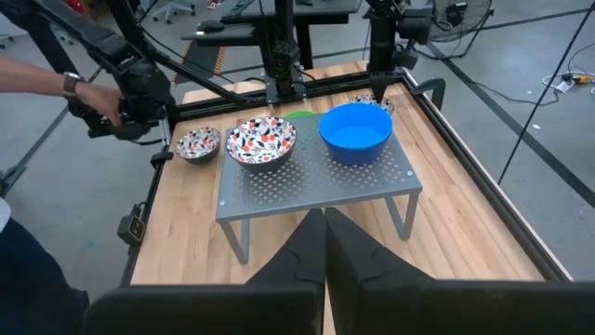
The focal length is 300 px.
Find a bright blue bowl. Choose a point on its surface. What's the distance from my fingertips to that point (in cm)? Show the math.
Where the fingertips would meet: pixel (324, 220), depth ≈ 10.9 cm
Bright blue bowl: pixel (356, 124), depth ≈ 54.2 cm
Forward = object depth - fingertip depth = 54.2 - 10.9 = 43.3 cm
Right of the fingertips ≈ 10.0 cm
Down from the fingertips ≈ -9.9 cm
Distance = sqrt(forward^2 + right^2 + down^2) = sqrt(43.3^2 + 10.0^2 + (-9.9)^2) = 45.5 cm
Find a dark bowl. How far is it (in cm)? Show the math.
Position in the image: (261, 140)
Edge pixels: (227, 144), (295, 144)
Size in the image = 295 - 227 = 68 px
True size ≈ 11.5 cm
Distance from the camera = focal length * true size / size in the image = 300 * 11.5 / 68 = 50.7 cm
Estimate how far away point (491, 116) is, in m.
2.02
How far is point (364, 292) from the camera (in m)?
0.06
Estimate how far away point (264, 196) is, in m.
0.48
